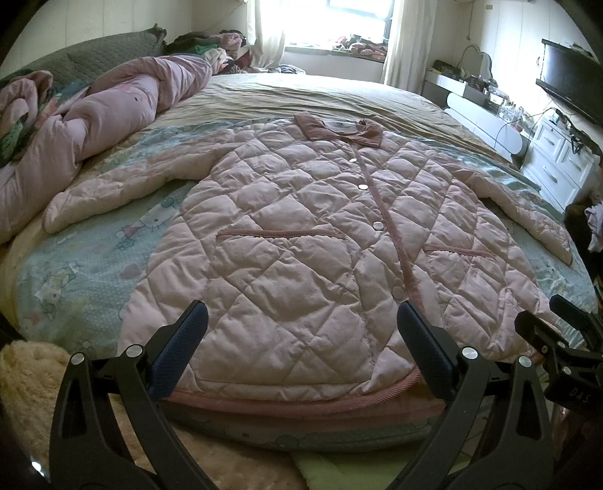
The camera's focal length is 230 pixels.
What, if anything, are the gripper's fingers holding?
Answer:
Nothing; the fingers are open
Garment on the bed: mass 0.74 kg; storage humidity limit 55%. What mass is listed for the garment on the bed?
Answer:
0.74 kg
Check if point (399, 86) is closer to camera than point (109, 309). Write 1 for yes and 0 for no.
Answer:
0
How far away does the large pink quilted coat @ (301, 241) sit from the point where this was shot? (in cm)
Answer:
24.4cm
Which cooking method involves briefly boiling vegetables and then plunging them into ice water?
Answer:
Blanching
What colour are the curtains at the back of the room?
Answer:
The curtains are white.
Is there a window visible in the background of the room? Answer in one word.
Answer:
Yes
